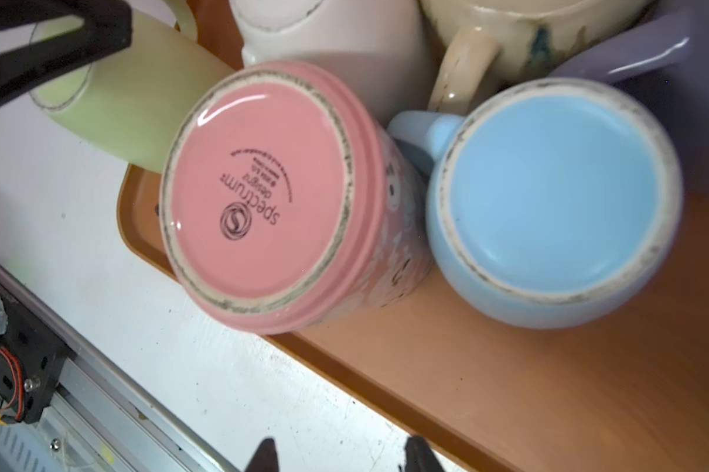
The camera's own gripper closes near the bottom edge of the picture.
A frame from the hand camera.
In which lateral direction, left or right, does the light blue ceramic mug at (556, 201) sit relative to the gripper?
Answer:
From what I can see, right.
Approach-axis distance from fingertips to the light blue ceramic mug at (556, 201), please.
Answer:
Around 1.6 inches forward.
